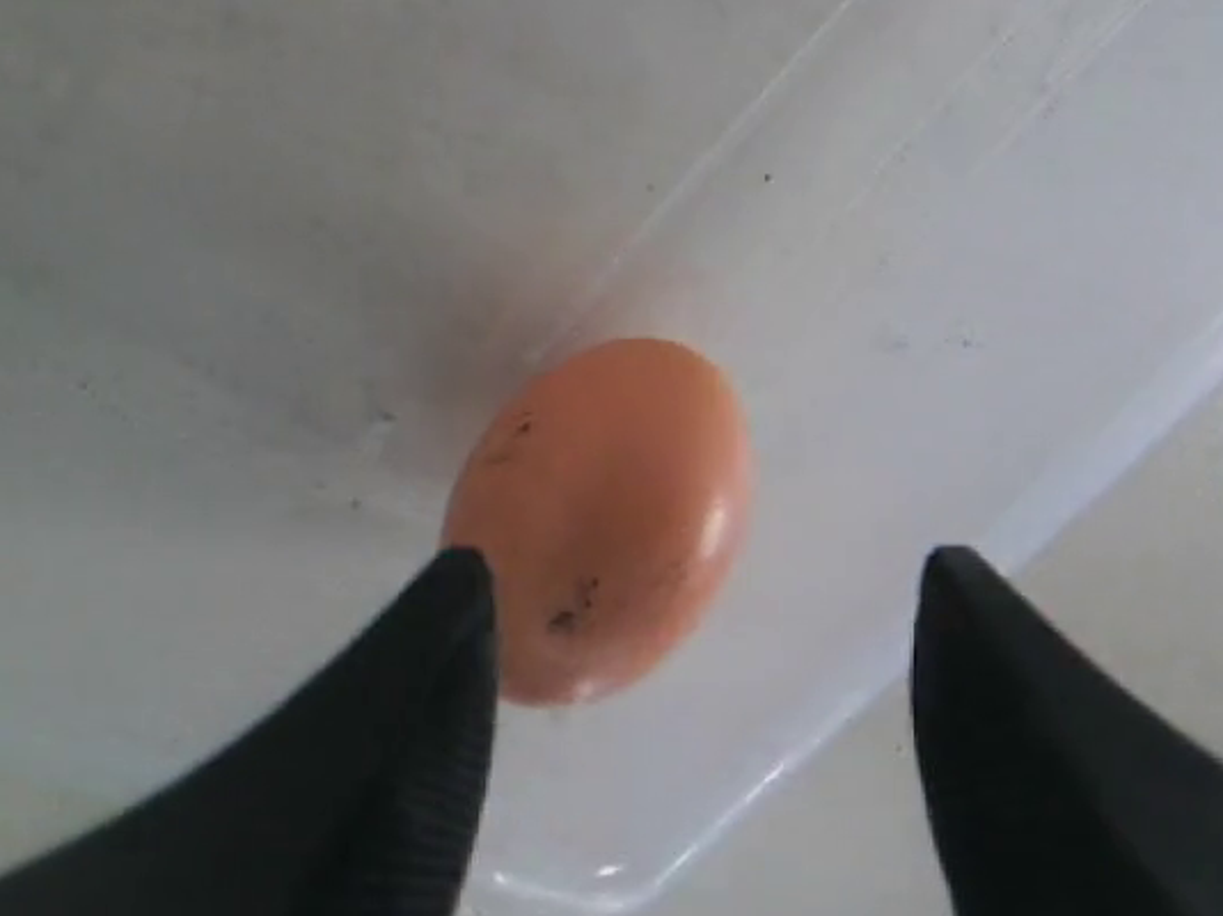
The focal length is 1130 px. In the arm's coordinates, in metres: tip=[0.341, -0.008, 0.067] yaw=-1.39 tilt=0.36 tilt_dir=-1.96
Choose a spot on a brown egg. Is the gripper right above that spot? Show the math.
Brown egg: at (603, 488)
Where the gripper would land: (610, 371)
Error right in the picture ≈ -0.005 m
Error up in the picture ≈ -0.010 m
Picture right, in the arm's axes = (cos(yaw), sin(yaw)) = (cos(-1.39), sin(-1.39)) = (0.180, -0.984)
Picture up, in the arm's axes = (-sin(yaw), cos(yaw)) = (0.984, 0.180)
Move = error right × picture right + error up × picture up = -0.005 × (0.180, -0.984) + (-0.010) × (0.984, 0.180) = (-0.011, 0.003) m
Target = tip + move = (0.341, -0.008) + (-0.011, 0.003) = (0.330, -0.005) m
Length of the move = √((-0.011)² + 0.003²) = 0.011 m
Lined up (within 0.02 m)? 0.011 < 0.02, so yes
